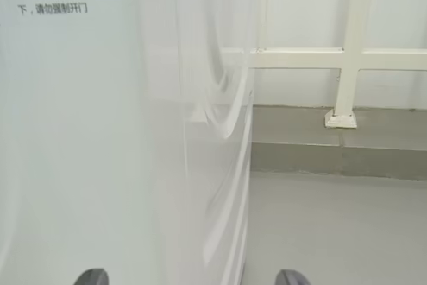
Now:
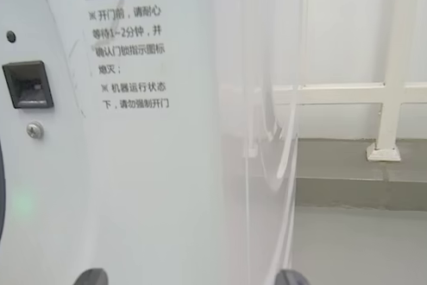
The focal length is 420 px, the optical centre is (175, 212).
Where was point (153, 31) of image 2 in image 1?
out of view
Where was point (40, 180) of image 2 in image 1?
out of view
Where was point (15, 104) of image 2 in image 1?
out of view
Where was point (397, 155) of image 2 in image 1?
[353, 121]
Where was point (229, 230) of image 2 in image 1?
[159, 156]
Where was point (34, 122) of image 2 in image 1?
out of view
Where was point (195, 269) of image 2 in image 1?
[125, 198]
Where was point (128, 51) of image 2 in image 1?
out of view
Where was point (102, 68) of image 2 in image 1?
out of view
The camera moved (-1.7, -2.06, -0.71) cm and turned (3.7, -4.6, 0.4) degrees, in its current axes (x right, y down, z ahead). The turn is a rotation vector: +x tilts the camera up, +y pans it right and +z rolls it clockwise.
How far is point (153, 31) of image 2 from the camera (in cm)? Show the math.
Same point in image 1: out of view, so can't triangulate
Depth by eye ≈ 14.9 cm
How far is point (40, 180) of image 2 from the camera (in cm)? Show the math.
Same point in image 1: out of view, so can't triangulate
Depth by eye ≈ 22.6 cm
